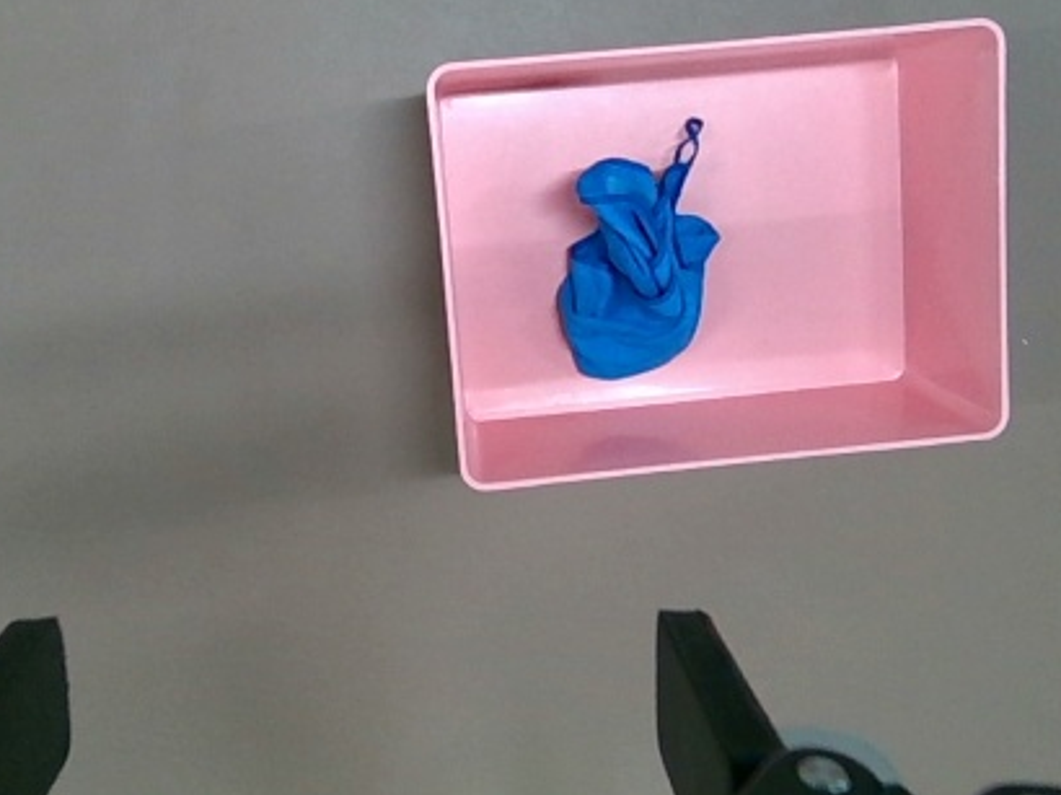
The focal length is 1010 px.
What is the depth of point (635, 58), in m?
0.580
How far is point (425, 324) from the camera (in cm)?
66.2
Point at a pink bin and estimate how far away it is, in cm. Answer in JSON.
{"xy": [844, 179], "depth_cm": 65.6}
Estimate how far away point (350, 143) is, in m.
0.643
